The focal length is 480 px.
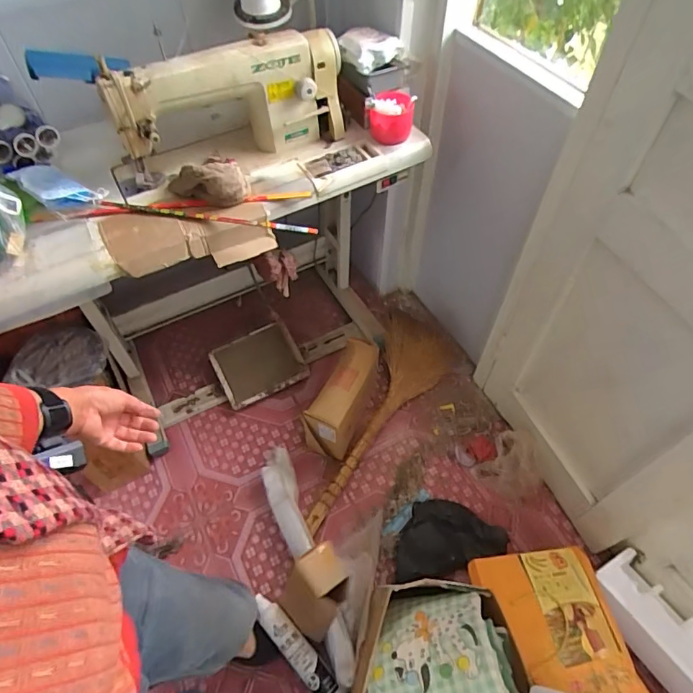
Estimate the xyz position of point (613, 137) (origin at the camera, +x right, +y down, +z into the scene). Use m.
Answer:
(0.458, -0.359, 0.825)

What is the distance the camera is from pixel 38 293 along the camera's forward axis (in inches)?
35.63

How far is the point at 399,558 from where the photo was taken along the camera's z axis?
124.2cm

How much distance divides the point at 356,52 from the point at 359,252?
67.6 cm

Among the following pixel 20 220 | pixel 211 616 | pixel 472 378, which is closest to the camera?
pixel 211 616

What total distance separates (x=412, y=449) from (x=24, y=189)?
1.15 metres

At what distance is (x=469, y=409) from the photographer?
4.869ft

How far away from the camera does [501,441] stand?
4.490 ft

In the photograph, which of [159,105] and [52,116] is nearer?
[159,105]

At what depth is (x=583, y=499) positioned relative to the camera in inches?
48.06

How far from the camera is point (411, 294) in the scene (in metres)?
1.73

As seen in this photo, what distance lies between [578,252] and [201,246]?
798 mm

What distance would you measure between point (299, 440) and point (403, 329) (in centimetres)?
51.5

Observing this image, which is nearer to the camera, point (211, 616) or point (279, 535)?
point (211, 616)

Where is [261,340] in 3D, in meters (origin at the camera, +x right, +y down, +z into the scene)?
(-0.280, -0.019, 1.585)

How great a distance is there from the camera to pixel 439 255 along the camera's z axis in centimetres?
161.6

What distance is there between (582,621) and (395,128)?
1144 mm

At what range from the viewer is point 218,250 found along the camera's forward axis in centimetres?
100.1

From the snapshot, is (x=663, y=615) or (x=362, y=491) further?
(x=362, y=491)

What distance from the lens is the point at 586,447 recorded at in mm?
1199

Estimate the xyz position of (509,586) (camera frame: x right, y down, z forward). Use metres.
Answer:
(0.368, 0.540, 1.081)

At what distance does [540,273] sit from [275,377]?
2.700 ft

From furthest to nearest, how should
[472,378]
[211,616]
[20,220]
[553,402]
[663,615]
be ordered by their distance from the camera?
[472,378] → [553,402] → [663,615] → [20,220] → [211,616]
